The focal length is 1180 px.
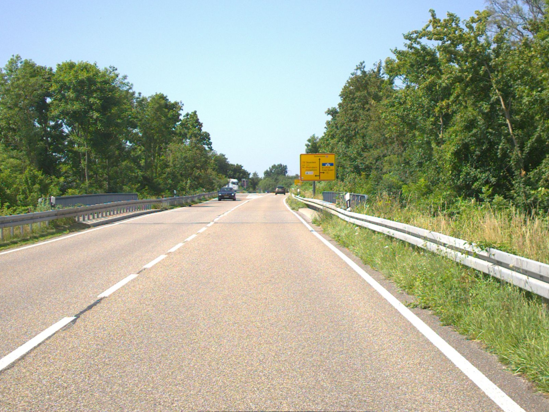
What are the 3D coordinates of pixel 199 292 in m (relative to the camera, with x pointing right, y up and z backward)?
(-1.04, -1.19, -16.33)

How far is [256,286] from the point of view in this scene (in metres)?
17.1

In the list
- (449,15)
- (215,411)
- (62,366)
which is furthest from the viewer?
(449,15)

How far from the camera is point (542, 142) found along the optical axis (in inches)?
1360

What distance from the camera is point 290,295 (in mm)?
15825

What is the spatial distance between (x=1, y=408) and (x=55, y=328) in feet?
14.4

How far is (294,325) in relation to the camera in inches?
494

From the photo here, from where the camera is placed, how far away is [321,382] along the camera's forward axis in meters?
9.00

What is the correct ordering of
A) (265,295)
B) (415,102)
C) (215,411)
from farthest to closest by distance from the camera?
(415,102) > (265,295) > (215,411)

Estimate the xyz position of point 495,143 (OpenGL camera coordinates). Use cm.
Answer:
(734, 206, -3904)

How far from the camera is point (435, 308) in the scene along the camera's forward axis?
46.1 feet

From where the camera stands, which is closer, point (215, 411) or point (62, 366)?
point (215, 411)

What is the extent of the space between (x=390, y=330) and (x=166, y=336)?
7.61 feet

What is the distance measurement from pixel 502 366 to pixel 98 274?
421 inches

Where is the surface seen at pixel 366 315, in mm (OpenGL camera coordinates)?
(1063, -1254, -13527)

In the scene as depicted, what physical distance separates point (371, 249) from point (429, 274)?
29.5 ft

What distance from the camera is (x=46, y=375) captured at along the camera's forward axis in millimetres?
9337

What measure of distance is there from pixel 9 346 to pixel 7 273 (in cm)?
939

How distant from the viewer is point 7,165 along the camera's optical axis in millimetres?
72438

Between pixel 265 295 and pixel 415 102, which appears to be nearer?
pixel 265 295

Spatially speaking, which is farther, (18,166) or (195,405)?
(18,166)

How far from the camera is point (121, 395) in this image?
8.55 meters

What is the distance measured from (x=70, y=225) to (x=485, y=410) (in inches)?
1262
